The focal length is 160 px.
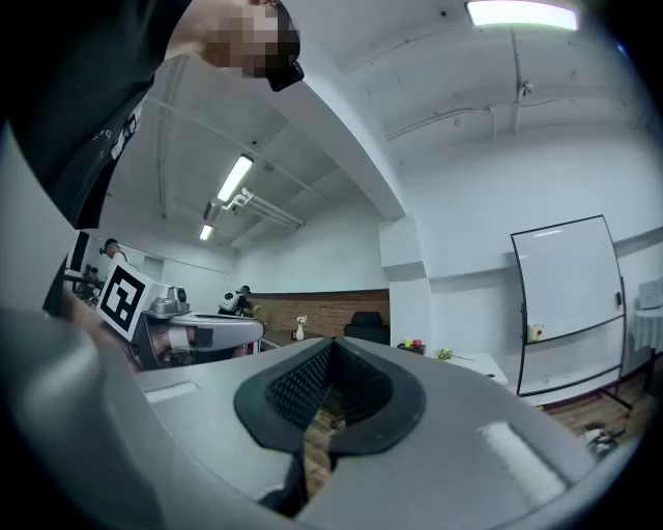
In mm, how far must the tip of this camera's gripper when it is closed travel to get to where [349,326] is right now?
1715

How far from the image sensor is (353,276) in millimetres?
1965

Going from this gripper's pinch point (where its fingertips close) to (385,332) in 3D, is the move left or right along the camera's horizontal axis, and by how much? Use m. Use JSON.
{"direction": "right", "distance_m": 0.575}

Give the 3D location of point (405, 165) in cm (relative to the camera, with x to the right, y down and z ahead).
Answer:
(98.9, -127.3, 178.6)

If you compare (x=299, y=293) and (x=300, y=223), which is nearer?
(x=299, y=293)

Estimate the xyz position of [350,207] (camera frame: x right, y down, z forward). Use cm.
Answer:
(29.4, -81.1, 232.4)

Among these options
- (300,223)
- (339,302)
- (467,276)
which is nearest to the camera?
(467,276)

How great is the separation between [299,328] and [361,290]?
92.2 cm

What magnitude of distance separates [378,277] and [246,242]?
4.512 m

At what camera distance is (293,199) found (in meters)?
2.804

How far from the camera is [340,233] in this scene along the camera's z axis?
2.316 metres

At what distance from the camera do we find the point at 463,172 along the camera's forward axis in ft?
4.179

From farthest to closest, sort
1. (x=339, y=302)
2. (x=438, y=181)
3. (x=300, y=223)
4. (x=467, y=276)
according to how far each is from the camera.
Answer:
(x=300, y=223) > (x=339, y=302) > (x=438, y=181) > (x=467, y=276)

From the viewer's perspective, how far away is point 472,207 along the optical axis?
1175mm

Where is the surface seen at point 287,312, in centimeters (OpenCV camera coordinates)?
(-84.8, 100.3, 286.4)

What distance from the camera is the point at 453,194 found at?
1331 millimetres

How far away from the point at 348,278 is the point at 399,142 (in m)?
1.851

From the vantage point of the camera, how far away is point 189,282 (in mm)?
3711

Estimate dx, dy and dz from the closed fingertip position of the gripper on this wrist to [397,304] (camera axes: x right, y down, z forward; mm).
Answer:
(664, 395, 1355)

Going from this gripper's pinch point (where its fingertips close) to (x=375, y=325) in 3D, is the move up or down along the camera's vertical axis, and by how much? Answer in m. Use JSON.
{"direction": "down", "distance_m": 0.667}

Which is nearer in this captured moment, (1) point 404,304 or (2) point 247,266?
(1) point 404,304

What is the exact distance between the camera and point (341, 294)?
2167 mm

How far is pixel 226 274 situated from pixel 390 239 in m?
5.205

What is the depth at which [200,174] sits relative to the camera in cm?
213.8

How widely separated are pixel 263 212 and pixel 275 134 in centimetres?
141.8

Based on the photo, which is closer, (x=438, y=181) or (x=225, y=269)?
(x=438, y=181)

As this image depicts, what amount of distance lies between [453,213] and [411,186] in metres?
0.616
